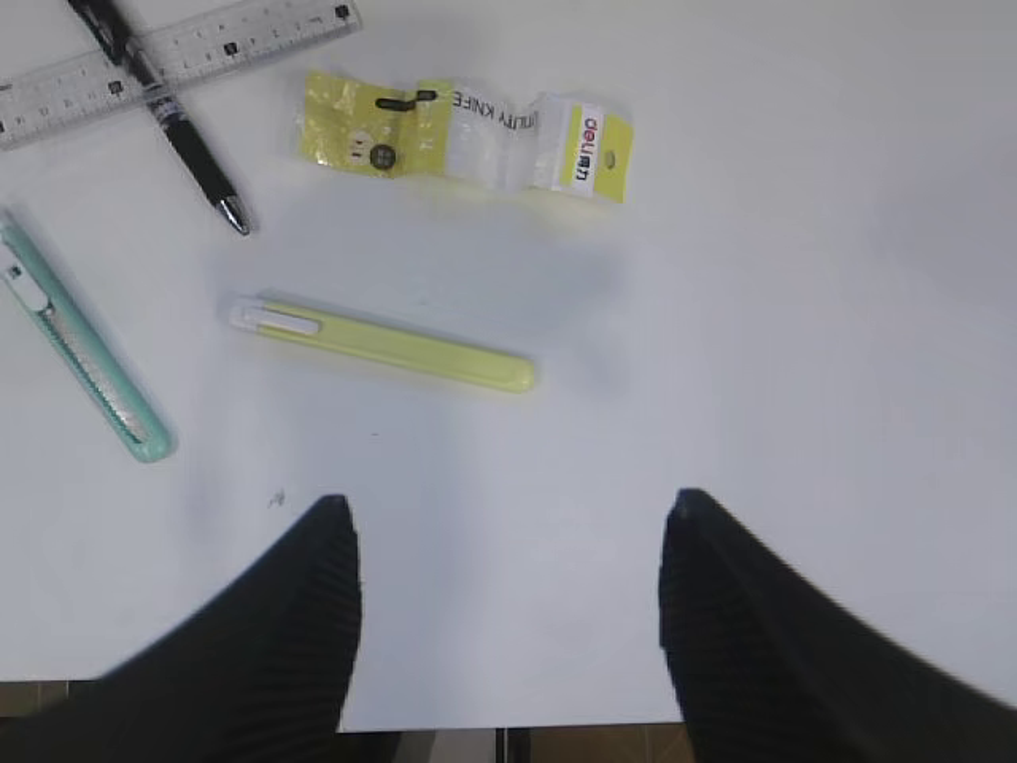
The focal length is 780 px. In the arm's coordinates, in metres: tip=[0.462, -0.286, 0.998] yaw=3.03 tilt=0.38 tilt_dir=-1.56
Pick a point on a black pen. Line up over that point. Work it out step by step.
Black pen: at (121, 46)
Going straight down, the gripper lands at: (518, 387)
Offset right in the image ≈ -0.168 m
Offset up in the image ≈ 0.144 m
Image right, in the arm's axes = (cos(yaw), sin(yaw)) = (cos(3.03), sin(3.03)) = (-0.994, 0.111)
Image up, in the arm's axes = (-sin(yaw), cos(yaw)) = (-0.111, -0.994)
Move = offset right × image right + offset up × image up = -0.168 × (-0.994, 0.111) + 0.144 × (-0.111, -0.994) = (0.151, -0.162) m
New position = tip + move = (0.462, -0.286) + (0.151, -0.162) = (0.613, -0.448) m
Distance to move = √(0.151² + (-0.162)²) = 0.221 m
Lined up already (within 0.02 m)? 0.221 ≥ 0.02, so no
